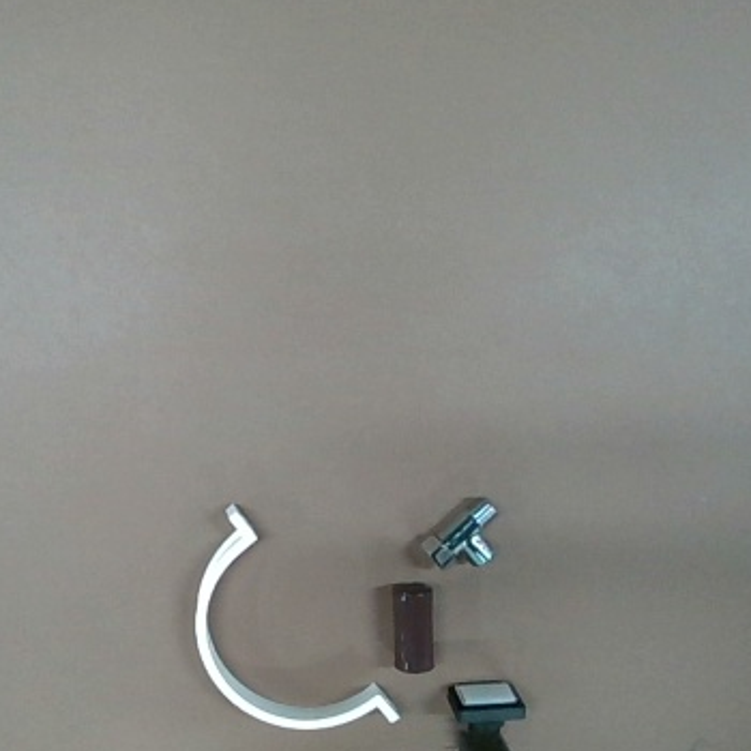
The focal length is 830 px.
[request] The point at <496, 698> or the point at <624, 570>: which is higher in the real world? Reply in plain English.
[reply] The point at <496, 698> is higher.
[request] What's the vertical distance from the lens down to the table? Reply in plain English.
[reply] It's 599 mm up.
